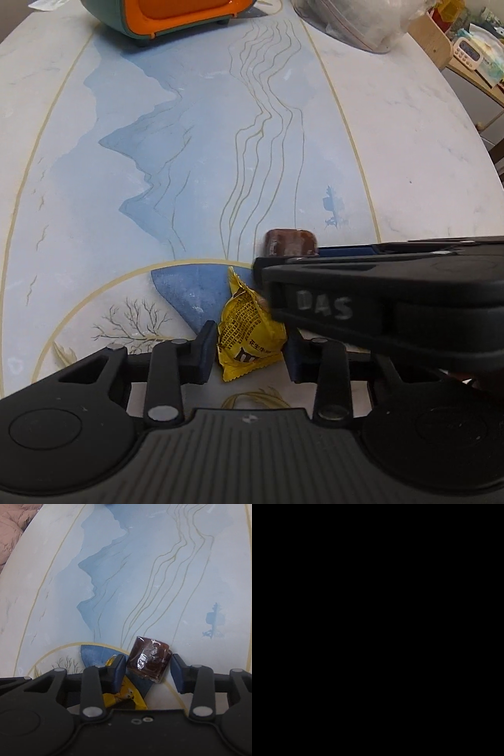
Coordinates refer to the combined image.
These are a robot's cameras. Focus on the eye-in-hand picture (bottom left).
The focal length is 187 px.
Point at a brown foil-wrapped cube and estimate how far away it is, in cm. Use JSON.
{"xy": [148, 663], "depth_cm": 14.1}
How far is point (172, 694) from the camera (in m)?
0.16
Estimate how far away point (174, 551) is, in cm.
21.3
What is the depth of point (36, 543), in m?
0.31
